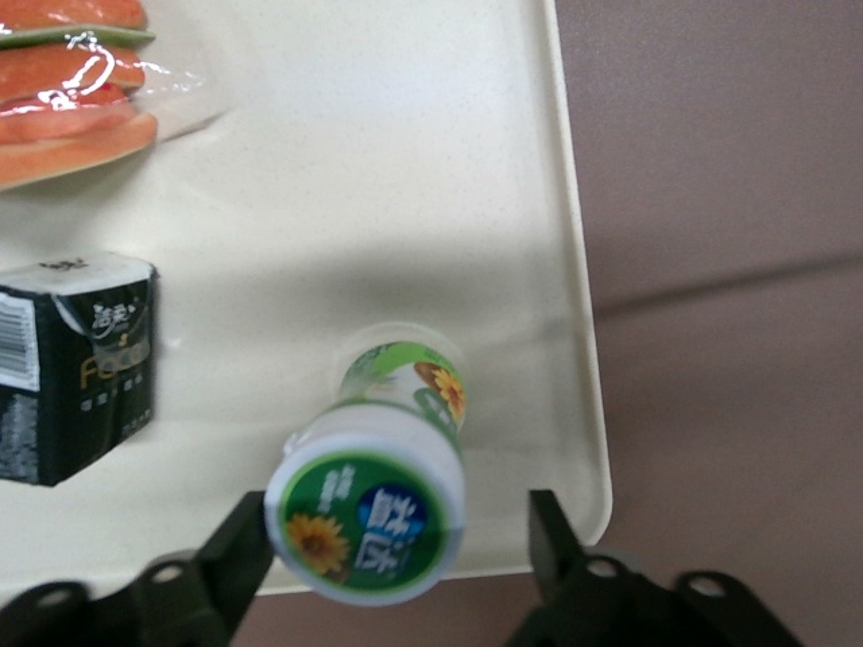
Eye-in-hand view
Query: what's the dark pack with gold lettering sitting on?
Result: the cream tray
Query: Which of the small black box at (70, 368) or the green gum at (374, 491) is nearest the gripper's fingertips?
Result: It would be the green gum.
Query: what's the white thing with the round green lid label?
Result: It's a plastic bottle with a green and white label.
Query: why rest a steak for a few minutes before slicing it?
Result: Resting helps it hold on to more of its juices when you cut it.
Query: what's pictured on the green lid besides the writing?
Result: a yellow-orange flower
